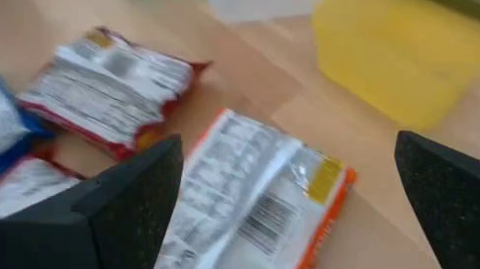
[request] Teleop check — nudging the hand 20 cm forward, would it still be short of the yellow plastic bin at x=417, y=23?
[reply] yes
[request] Align with the yellow plastic bin at x=417, y=23: left or right?
[reply] right
[request] Side offset from my fingertips to the packet at x=109, y=88? Give it in centimetres.
[reply] left 14
[request] By how much should the gripper move forward to bring its tips level with the packet at x=109, y=88? Give it in centimetres. Digits only.
[reply] 15
